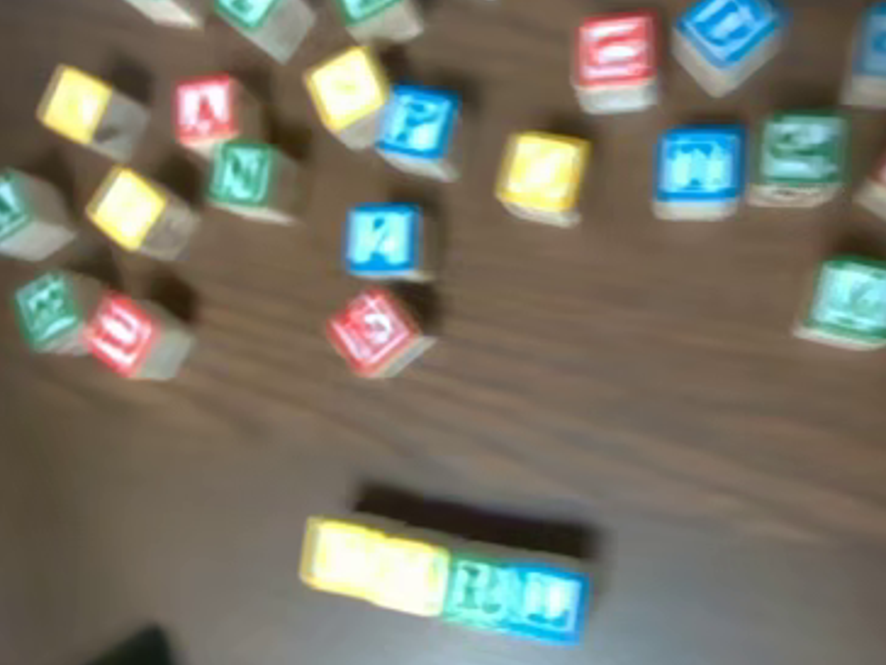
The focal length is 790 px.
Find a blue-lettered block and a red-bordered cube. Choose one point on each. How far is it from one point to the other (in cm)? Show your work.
Blue-lettered block: pixel (726, 37), depth ≈ 32.6 cm
Red-bordered cube: pixel (376, 334), depth ≈ 35.2 cm
Difference in the image plane ≈ 19.3 cm
Depth difference = 35.2 − 32.6 = 2.6 cm
Straight-line distance = √(difference in the image plane² + depth difference²) = √(19.3² + 2.6²) = 19.5 cm
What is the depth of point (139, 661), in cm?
8.8
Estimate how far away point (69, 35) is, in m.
0.424
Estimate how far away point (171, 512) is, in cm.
40.3
